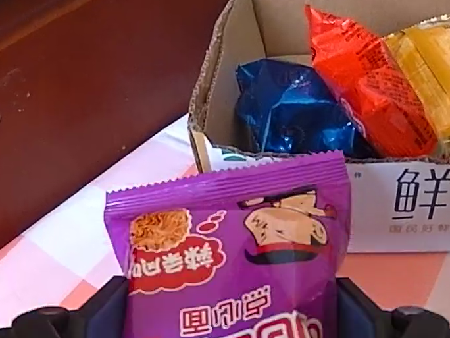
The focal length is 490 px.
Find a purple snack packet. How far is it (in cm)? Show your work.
Pixel: (231, 255)
Edge pixels: (126, 303), (336, 288)
Apparent size = √((336 − 126)² + (303 − 288)²) = 211 px
Actual size ≈ 6.0 cm
Distance = focal length × actual size ÷ apparent size = 490 × 6.0 ÷ 211 = 13.9 cm
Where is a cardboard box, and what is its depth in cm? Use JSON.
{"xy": [435, 203], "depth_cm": 21.1}
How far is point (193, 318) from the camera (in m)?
0.13
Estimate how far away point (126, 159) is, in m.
0.33
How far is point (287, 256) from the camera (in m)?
0.14
